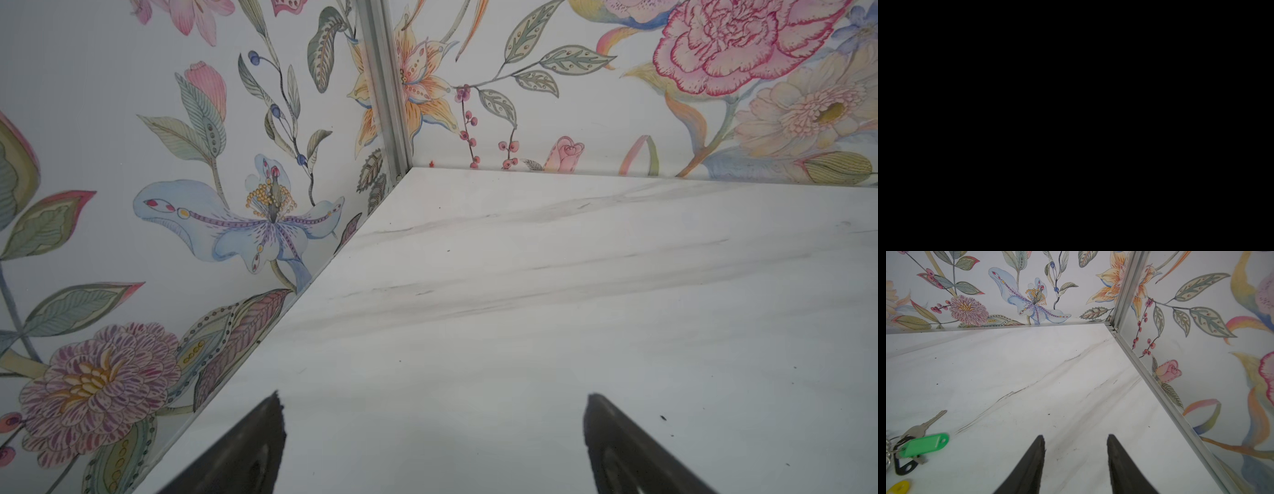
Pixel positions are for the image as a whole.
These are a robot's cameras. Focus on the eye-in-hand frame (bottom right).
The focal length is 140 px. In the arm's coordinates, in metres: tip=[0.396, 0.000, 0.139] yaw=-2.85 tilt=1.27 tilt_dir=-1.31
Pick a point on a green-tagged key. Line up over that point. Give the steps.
Green-tagged key: pixel (924, 445)
Spot straight below the gripper: (1064, 479)
Offset right in the picture ≈ -0.194 m
Offset up in the picture ≈ 0.032 m
Picture right, in the arm's axes = (cos(yaw), sin(yaw)) = (cos(-2.85), sin(-2.85)) = (-0.958, -0.287)
Picture up, in the arm's axes = (-sin(yaw), cos(yaw)) = (0.287, -0.958)
Move = offset right × picture right + offset up × picture up = -0.194 × (-0.958, -0.287) + 0.032 × (0.287, -0.958) = (0.195, 0.025) m
Target = tip + move = (0.396, 0.000) + (0.195, 0.025) = (0.591, 0.025) m
Distance to move = √(0.195² + 0.025²) = 0.197 m
Lined up already (within 0.02 m)? 0.197 ≥ 0.02, so no
